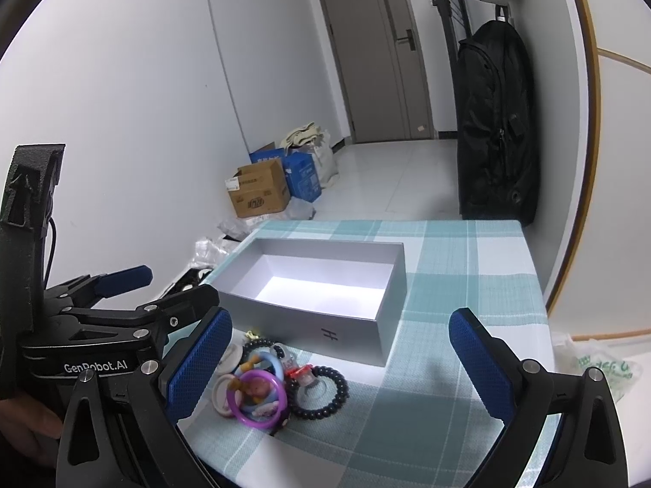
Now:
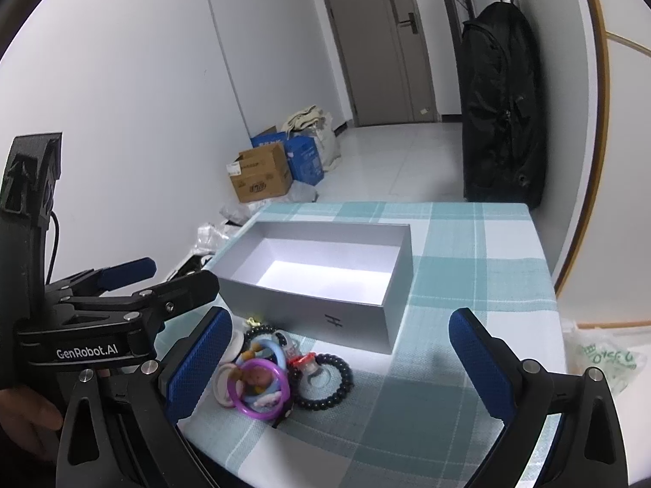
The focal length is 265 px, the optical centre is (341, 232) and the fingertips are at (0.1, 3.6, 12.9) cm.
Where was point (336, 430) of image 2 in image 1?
[331, 438]
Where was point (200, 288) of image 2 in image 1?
[201, 301]
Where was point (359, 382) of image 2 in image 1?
[354, 393]
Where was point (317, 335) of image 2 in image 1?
[314, 348]
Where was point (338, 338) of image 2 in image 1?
[333, 352]
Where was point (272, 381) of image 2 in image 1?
[270, 391]
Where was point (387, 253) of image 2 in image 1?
[382, 270]
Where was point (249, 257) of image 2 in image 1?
[248, 273]
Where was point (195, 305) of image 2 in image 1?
[197, 317]
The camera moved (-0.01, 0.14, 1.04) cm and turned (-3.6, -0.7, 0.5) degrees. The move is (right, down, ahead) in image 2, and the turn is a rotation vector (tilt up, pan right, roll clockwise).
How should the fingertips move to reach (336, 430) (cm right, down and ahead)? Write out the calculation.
Match in image 1: (331, 438)
Lens distortion: too large to triangulate
Depth ≈ 14.9 cm
Right of the camera ≈ -0.4 cm
Down from the camera ≈ 13.9 cm
Offset = (right, down, depth) - fingertips = (-0.4, 13.9, 14.9) - (0.1, 3.6, 12.9) = (-0.5, 10.3, 2.0) cm
Between the fingers? no
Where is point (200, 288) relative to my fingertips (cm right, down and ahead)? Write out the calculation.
Match in image 1: (201, 301)
Lens distortion: too large to triangulate
Depth ≈ 12.3 cm
Right of the camera ≈ -7.4 cm
Down from the camera ≈ 2.9 cm
Offset = (right, down, depth) - fingertips = (-7.4, 2.9, 12.3) - (0.1, 3.6, 12.9) = (-7.5, -0.7, -0.6) cm
Between the fingers? no
